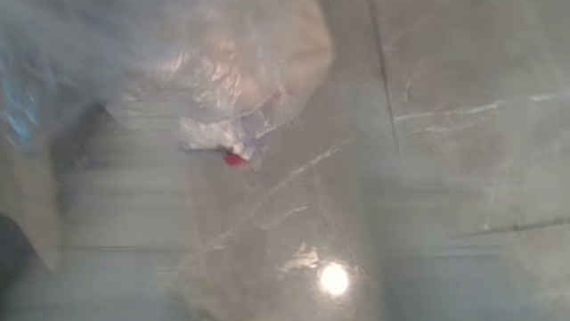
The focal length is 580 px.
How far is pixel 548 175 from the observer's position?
680 mm

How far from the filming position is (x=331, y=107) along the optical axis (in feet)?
2.18

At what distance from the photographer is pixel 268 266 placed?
0.68 meters

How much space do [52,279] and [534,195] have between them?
0.56 m

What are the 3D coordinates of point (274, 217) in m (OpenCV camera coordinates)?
(-0.014, 0.064, 0.673)

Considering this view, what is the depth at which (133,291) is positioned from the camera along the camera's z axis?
674mm

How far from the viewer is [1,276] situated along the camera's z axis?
26.27 inches

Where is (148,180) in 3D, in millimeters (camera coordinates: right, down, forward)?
(-160, 23, 664)

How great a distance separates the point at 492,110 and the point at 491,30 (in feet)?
0.29

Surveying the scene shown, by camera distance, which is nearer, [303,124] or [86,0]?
[86,0]

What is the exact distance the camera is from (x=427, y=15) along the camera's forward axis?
0.66 m

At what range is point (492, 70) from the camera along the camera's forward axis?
0.67m

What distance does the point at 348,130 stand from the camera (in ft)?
2.19

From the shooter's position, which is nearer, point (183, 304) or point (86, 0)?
point (86, 0)

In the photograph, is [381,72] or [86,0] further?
[381,72]

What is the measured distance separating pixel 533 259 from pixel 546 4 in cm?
28.3

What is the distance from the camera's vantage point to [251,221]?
672 millimetres

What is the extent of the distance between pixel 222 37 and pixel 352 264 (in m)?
0.34

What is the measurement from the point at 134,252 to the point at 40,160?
157mm

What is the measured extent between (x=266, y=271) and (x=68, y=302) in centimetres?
23.9

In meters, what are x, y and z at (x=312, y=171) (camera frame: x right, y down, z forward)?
(0.029, 0.012, 0.670)
